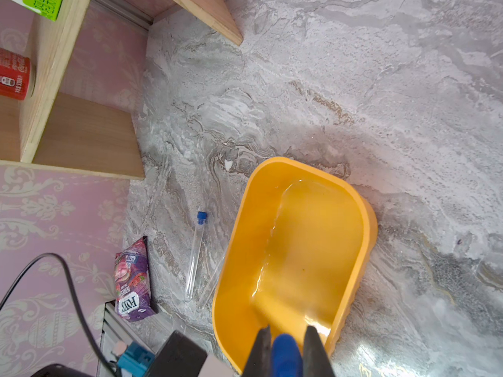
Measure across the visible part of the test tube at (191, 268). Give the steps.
Real size ≈ 16.5 cm
Edge pixels: (186, 300), (202, 211)
Size in pixels = √((202 - 186)² + (300 - 211)²) = 90 px
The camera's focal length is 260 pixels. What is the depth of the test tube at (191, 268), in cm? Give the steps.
Depth = focal length · real size / size in pixels = 260 · 16.5 / 90 = 47.7 cm
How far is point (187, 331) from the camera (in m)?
0.486
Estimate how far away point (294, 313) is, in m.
0.340
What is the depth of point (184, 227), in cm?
51.2
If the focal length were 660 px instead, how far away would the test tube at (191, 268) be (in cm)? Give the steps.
Depth = focal length · real size / size in pixels = 660 · 16.5 / 90 = 121.0 cm
